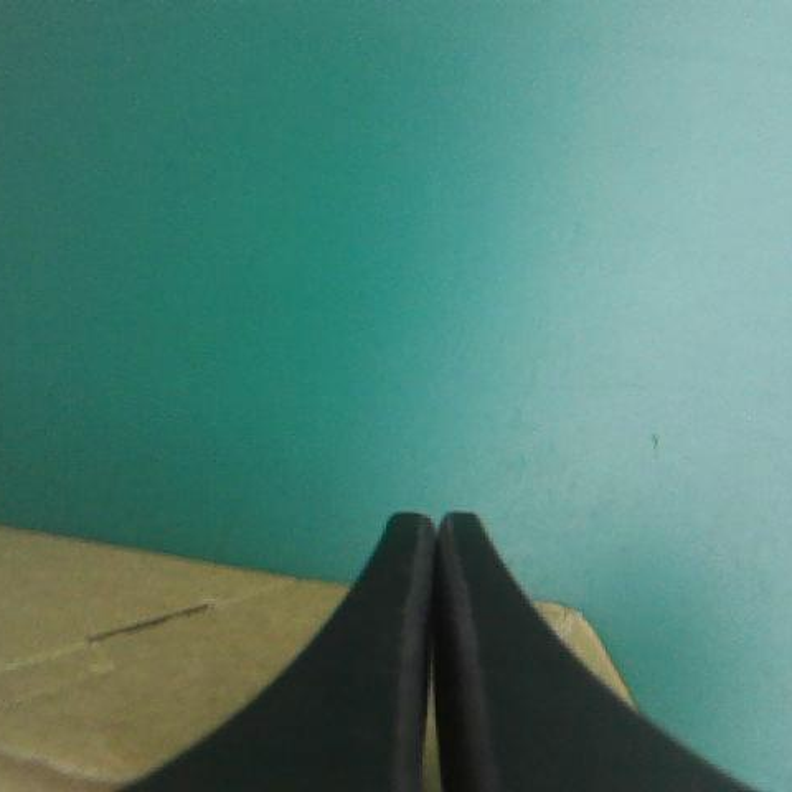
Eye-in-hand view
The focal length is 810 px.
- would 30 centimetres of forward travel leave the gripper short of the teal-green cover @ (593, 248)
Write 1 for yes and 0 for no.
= 0
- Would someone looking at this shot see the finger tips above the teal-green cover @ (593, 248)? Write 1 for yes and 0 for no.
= 0
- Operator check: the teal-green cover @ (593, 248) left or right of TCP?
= right
